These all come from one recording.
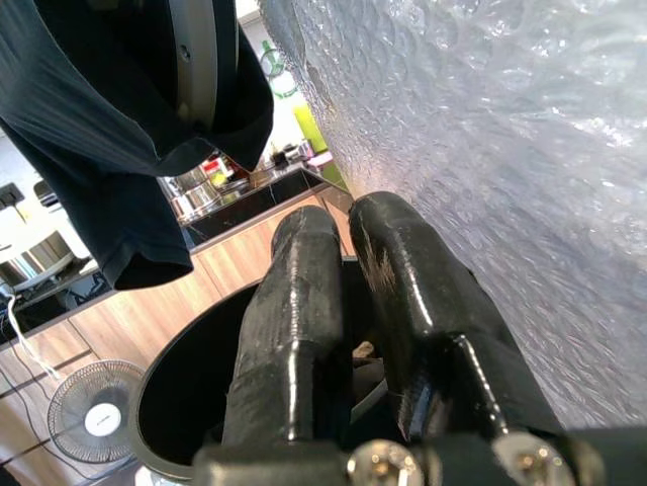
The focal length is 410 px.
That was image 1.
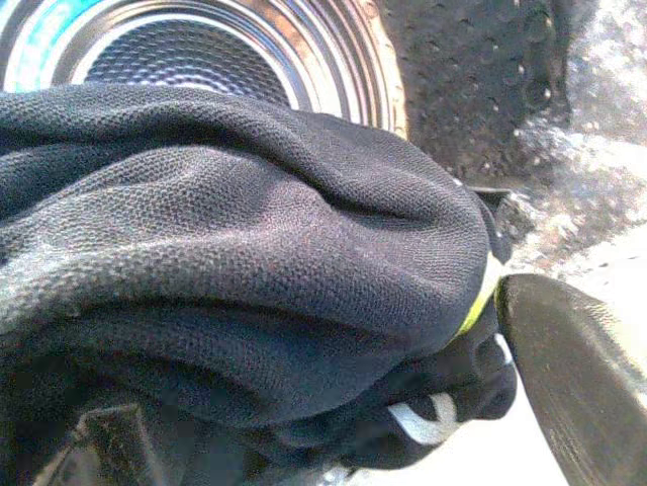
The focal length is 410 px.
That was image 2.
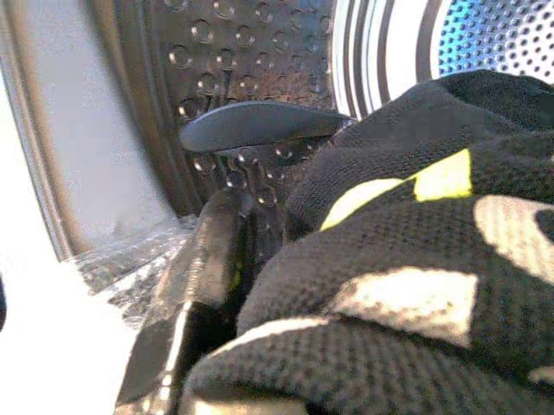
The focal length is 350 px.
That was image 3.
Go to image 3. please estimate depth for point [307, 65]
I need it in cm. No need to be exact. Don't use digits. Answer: forty-eight centimetres
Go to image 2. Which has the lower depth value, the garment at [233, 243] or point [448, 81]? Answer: the garment at [233, 243]
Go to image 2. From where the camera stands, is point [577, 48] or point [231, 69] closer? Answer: point [577, 48]
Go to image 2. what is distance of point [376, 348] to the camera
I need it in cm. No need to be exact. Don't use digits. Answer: seven centimetres
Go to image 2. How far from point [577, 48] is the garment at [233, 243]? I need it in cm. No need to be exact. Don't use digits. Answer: twenty-two centimetres
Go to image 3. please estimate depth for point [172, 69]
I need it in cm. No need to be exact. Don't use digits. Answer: thirty-one centimetres
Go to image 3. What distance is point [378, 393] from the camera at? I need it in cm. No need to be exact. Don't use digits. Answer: five centimetres
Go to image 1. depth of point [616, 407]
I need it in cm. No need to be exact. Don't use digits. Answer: eleven centimetres
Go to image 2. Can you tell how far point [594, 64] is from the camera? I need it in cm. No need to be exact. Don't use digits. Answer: twenty centimetres
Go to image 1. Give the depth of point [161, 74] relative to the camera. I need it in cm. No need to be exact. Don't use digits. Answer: thirty-five centimetres
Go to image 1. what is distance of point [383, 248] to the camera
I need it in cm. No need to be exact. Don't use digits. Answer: seven centimetres
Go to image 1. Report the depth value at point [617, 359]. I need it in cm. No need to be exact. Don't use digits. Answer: ten centimetres
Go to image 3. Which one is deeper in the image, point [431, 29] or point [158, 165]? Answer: point [431, 29]
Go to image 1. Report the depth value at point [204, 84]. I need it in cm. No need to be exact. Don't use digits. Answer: thirty-four centimetres
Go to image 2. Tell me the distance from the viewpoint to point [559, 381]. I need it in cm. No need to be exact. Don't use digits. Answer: seven centimetres
